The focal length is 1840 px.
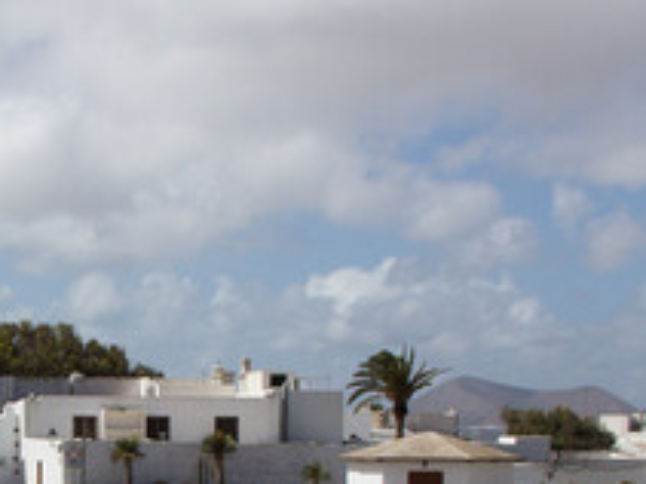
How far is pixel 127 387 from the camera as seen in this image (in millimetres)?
63599

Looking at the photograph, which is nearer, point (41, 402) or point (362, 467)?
point (362, 467)

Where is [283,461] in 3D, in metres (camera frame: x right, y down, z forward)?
(-1.23, 6.67, 56.58)

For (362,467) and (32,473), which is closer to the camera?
(362,467)

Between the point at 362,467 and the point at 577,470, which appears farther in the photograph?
the point at 577,470

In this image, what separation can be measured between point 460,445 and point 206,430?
2169cm

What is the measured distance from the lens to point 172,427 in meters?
57.6

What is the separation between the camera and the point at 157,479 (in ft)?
179

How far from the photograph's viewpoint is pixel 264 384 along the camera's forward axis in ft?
200

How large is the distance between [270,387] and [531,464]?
8.64m

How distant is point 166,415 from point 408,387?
8.31 meters

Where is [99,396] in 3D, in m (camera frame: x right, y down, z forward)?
(-7.07, 4.92, 58.20)

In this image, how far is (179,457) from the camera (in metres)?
54.9

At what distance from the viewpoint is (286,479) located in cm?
5650

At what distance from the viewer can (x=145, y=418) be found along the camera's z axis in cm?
5690

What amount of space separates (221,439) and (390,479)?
57.6 feet

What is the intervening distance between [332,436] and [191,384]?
5.81 m

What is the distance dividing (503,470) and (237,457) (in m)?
19.6

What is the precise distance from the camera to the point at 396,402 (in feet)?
201

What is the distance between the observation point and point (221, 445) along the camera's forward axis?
5420cm

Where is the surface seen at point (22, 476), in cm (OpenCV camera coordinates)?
(-943, 741, 5760)
